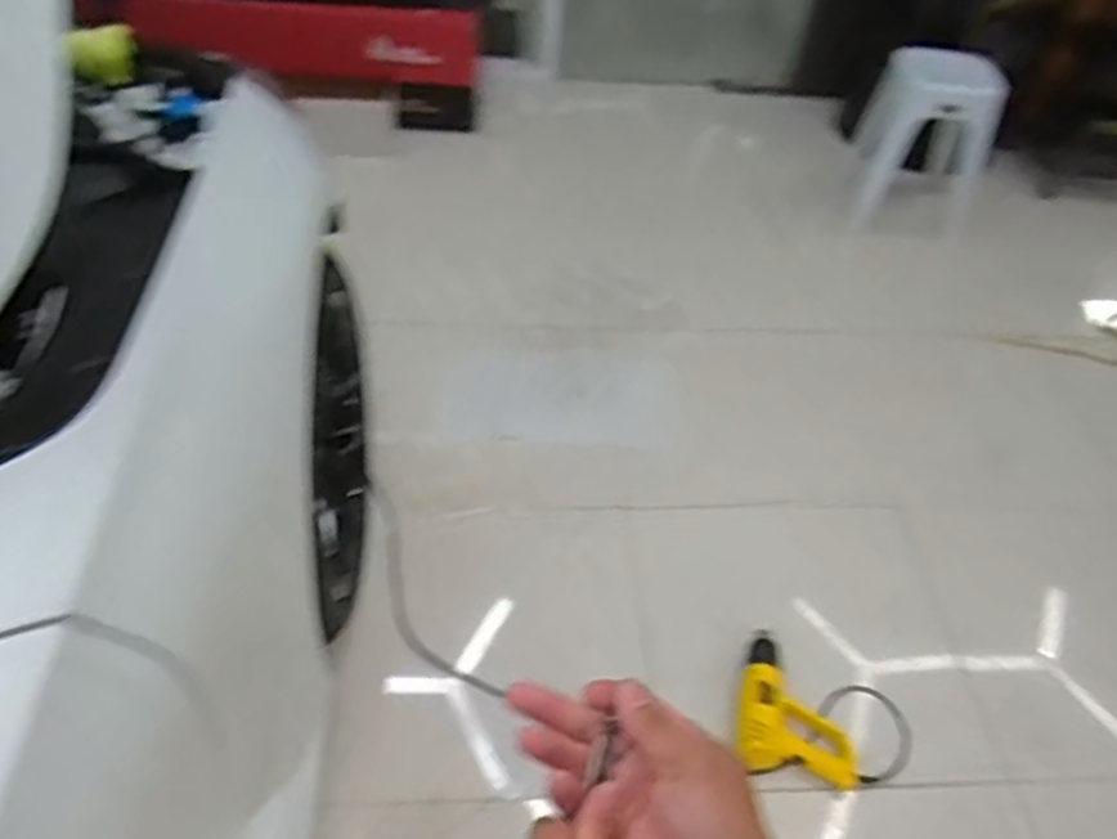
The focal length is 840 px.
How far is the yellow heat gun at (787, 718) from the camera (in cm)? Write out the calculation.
Edges: (751, 643), (858, 781)
Real span ≈ 31.1 cm
Span in pixels = √((858 - 751)² + (781 - 643)²) = 175 px
Distance from the camera = focal length × real span / span in pixels = 840 × 31.1 / 175 = 149.3 cm
